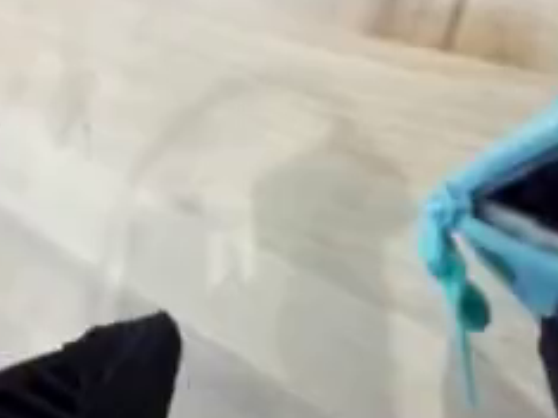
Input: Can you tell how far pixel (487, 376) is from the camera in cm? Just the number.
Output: 27.2
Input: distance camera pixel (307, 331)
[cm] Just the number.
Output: 33.2
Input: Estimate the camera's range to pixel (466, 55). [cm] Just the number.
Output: 29.9
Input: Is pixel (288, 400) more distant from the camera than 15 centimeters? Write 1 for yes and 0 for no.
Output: 1
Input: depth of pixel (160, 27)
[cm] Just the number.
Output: 43.3
